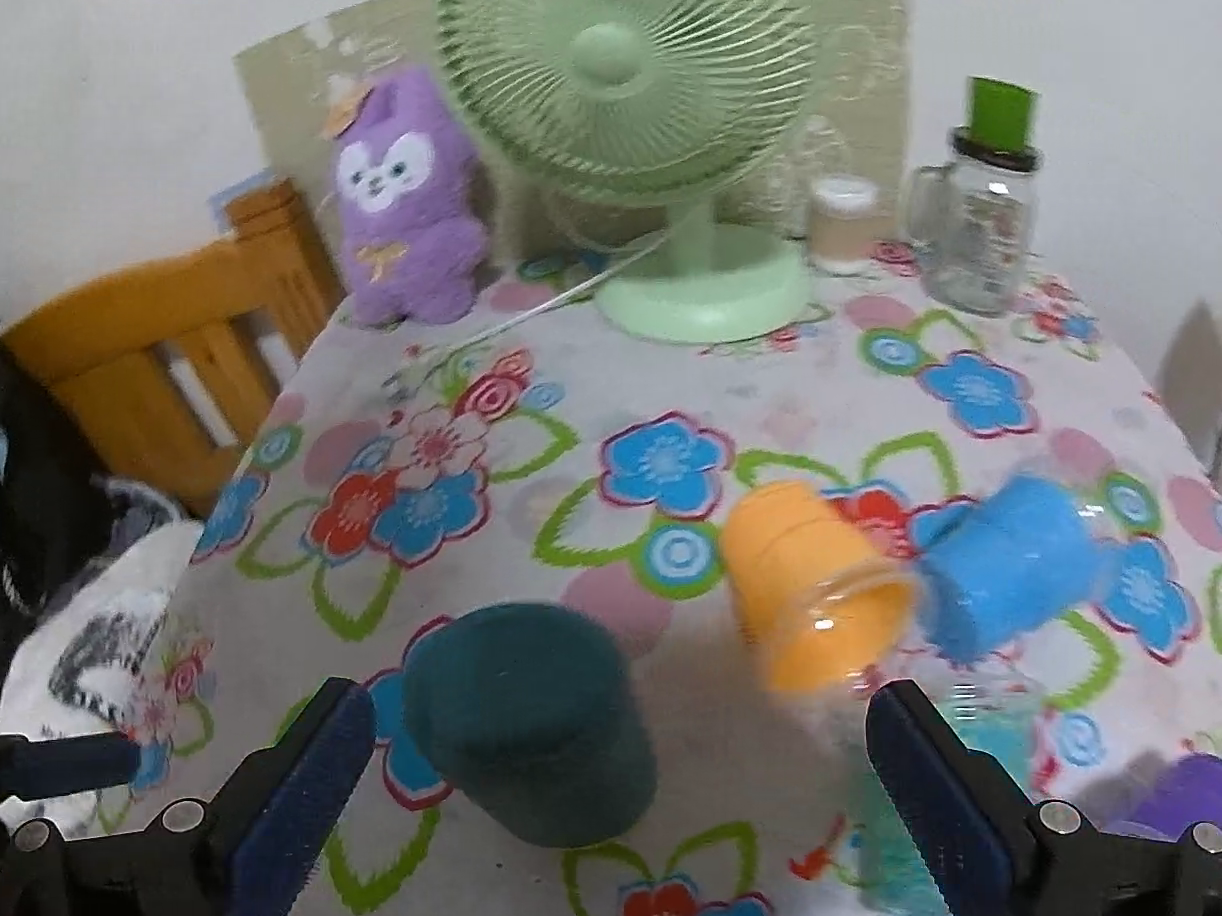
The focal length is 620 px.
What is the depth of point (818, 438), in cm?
34.8
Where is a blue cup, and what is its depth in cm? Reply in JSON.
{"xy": [521, 710], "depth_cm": 14.9}
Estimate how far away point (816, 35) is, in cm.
23.5
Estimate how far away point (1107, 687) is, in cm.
21.7
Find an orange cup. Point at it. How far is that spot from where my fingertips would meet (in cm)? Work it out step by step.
Where the fingertips would meet: pixel (623, 681), depth ≈ 12.9 cm
Orange cup: pixel (821, 606), depth ≈ 20.3 cm
Ahead = object depth - fingertip depth = 20.3 - 12.9 = 7.4 cm
Right of the fingertips ≈ 6.9 cm
Down from the fingertips ≈ -0.4 cm
Straight-line distance = √(ahead² + right² + down²) = √(7.4² + 6.9² + (-0.4)²) = 10.1 cm
